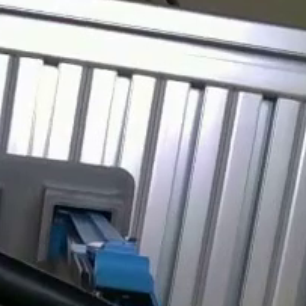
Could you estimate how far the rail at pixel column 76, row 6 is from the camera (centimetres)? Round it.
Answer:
Approximately 32 centimetres
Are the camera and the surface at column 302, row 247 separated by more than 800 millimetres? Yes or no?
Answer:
No
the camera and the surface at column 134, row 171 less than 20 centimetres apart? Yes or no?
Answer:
No
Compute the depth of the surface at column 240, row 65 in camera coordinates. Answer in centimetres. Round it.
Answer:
Approximately 34 centimetres
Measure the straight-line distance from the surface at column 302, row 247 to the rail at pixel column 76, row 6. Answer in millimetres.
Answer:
Approximately 181 millimetres
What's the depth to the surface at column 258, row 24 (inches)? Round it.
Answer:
Approximately 13 inches
